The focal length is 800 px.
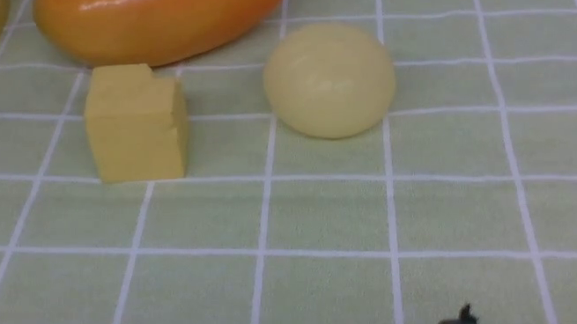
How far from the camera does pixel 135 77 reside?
0.323 metres

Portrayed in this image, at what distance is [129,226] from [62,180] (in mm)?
43

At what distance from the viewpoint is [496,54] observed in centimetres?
37.8

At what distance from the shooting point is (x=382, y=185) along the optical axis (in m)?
0.318

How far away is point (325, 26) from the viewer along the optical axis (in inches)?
13.46

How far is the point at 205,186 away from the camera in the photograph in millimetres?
323

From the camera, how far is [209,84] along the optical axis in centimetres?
37.6

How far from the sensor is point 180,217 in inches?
12.23

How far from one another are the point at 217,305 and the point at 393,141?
10.8 centimetres

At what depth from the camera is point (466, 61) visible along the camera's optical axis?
1.232 ft

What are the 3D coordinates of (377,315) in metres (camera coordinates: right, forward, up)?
(0.030, 0.271, -0.052)

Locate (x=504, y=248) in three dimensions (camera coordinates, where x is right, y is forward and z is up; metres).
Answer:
(0.076, 0.289, -0.031)

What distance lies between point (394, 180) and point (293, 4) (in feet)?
0.472

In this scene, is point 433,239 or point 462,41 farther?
point 462,41

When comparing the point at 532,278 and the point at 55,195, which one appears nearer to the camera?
the point at 532,278

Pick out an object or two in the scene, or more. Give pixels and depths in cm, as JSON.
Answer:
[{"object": "yellow bun", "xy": [329, 80], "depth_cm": 32.3}]

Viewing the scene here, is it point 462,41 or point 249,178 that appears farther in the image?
point 462,41

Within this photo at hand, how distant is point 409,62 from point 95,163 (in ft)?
0.498
